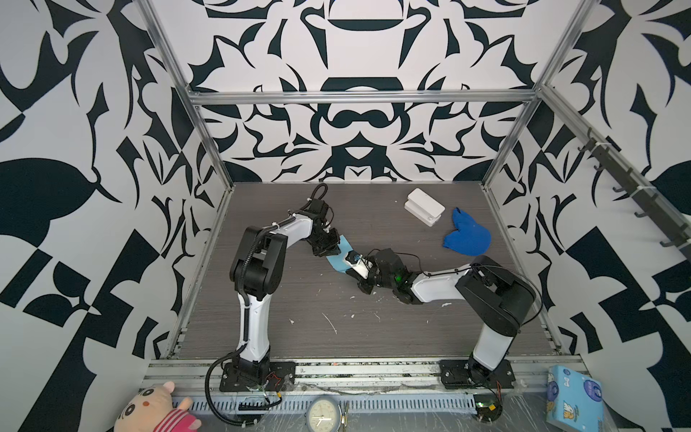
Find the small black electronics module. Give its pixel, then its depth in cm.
(488, 407), 71.7 cm
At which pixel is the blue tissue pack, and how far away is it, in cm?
(574, 400), 67.5 cm
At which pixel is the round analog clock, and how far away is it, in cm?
(322, 414), 66.3 cm
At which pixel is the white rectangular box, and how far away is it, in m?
(425, 208), 1.071 m
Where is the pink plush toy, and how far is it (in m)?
(155, 408), 0.645 m
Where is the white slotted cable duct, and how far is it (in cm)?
(255, 404), 74.2 cm
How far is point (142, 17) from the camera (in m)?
0.76
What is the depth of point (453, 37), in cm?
83.2
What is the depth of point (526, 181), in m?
1.03
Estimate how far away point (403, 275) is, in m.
0.75
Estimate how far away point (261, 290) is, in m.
0.56
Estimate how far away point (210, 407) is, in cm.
68.7
